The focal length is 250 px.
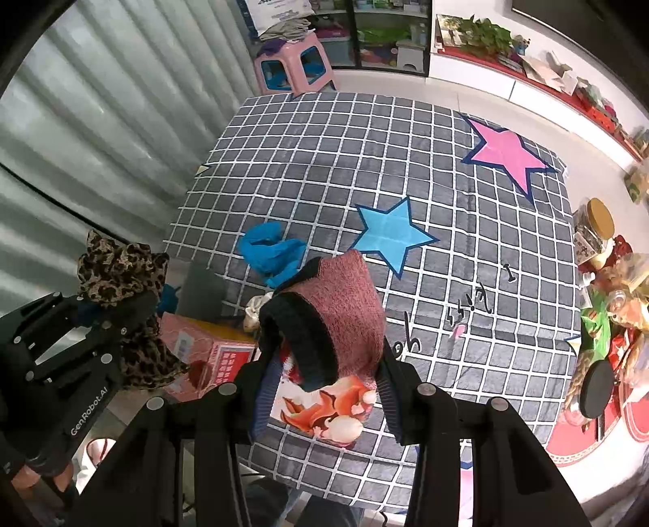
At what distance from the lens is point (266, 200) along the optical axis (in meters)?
0.418

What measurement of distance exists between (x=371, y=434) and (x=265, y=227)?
1.108ft

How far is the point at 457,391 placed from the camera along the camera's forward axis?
0.286 metres

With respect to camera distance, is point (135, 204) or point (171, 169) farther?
point (171, 169)

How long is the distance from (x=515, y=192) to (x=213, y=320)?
567mm

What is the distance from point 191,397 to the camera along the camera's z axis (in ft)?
0.641

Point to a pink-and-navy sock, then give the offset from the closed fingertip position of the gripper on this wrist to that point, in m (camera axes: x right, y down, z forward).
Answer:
[345, 316], offset (0.006, -0.021, -0.032)

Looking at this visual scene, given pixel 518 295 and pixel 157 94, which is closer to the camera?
pixel 518 295

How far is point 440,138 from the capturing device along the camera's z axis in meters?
0.394

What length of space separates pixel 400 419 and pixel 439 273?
12.12 inches

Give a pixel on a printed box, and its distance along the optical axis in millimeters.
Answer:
(211, 349), 207 millimeters

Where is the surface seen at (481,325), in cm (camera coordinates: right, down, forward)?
(22.0, 6.8, 30.2)

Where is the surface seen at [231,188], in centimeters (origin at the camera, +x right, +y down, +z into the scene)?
(-18.6, -17.4, 44.3)

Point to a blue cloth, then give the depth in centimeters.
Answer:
[270,253], 35.2 centimeters

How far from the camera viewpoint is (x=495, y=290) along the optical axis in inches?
12.31

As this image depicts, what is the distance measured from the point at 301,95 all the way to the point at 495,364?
0.667 metres

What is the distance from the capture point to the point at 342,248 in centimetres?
37.0

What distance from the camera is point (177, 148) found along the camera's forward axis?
839 mm

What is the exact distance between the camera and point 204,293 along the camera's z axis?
0.331 metres

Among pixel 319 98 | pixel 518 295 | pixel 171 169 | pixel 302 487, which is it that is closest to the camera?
pixel 302 487
